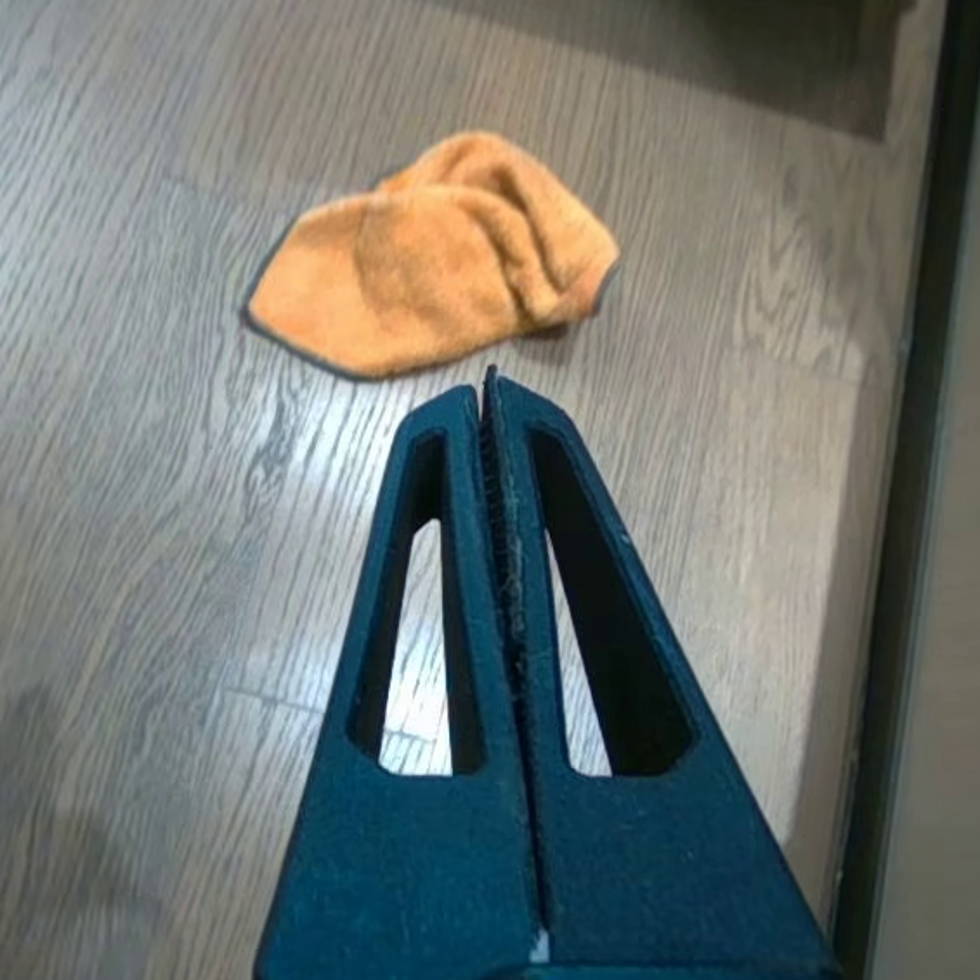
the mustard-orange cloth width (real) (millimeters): 125
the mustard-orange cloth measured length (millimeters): 221
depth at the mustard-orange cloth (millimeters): 690
